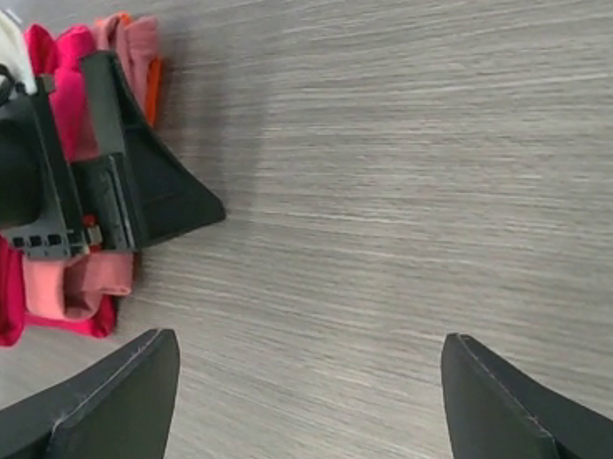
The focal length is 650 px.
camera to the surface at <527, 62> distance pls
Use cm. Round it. 29 cm
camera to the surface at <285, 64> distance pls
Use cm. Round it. 40 cm
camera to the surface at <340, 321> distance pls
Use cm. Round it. 33 cm
